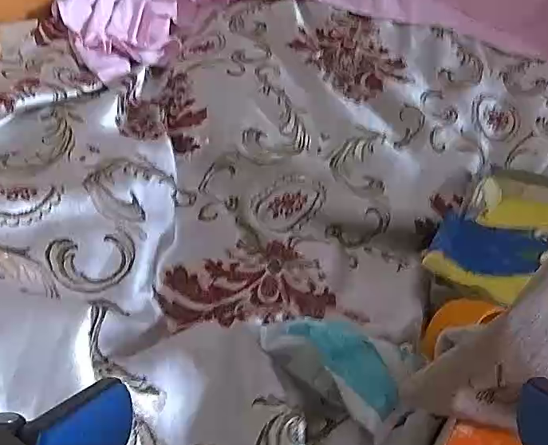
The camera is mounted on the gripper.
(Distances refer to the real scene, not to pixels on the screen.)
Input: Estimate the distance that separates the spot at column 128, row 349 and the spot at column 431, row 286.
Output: 0.229 metres
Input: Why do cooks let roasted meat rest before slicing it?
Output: So it keeps more of its juices
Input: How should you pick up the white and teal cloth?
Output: Pinch a raised fold gently and lift slowly
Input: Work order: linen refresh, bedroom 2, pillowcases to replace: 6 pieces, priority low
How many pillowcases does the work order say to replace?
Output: 6 pieces
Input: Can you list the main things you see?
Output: Patterned shiny fabric, pink fabric, a white and teal cloth, a blue and yellow item, orange items
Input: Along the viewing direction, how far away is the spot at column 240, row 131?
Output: 0.614 metres
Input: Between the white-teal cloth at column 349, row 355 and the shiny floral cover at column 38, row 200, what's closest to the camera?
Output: the white-teal cloth
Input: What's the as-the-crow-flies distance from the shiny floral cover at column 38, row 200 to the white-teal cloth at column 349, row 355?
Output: 0.217 metres
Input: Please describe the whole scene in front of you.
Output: A shiny, silvery fabric with dark red flowers and curling scrolls is spread across most of the view, with pink fabric along the top. Toward the lower right are a crumpled white and teal cloth and some blue, yellow and orange items. The blue tips of your gripper show at the bottom corners.
